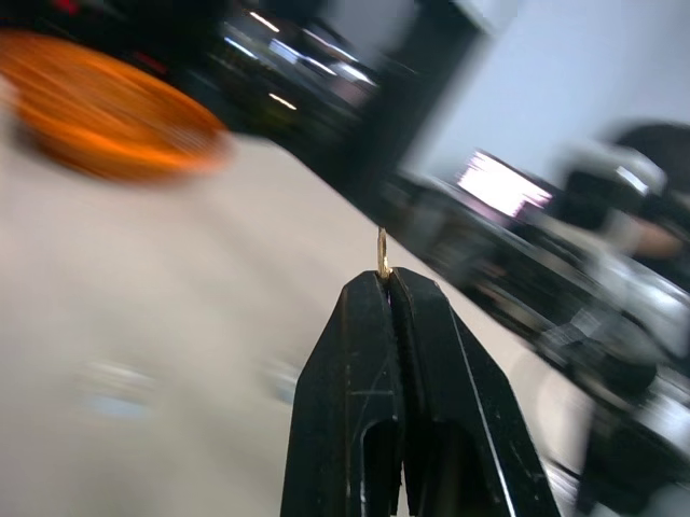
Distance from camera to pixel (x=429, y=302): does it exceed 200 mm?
no

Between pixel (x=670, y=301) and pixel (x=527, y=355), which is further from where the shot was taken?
pixel (x=527, y=355)

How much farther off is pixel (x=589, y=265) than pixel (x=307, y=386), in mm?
170 mm

